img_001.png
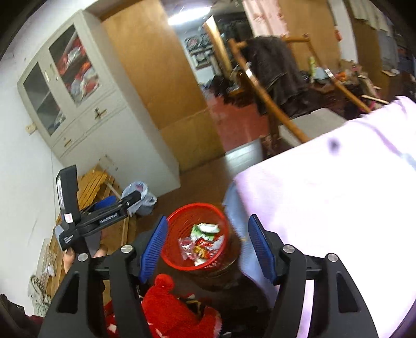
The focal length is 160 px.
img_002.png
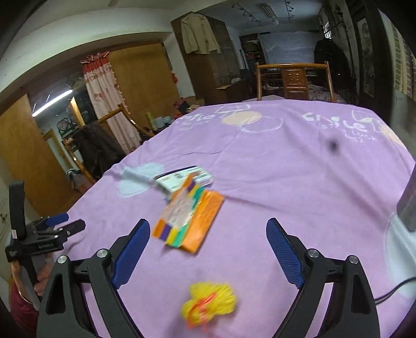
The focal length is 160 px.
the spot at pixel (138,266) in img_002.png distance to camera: 19 cm.
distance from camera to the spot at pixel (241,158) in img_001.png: 151 cm.
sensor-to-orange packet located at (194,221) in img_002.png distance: 21 cm.
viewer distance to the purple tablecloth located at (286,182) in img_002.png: 25 cm.
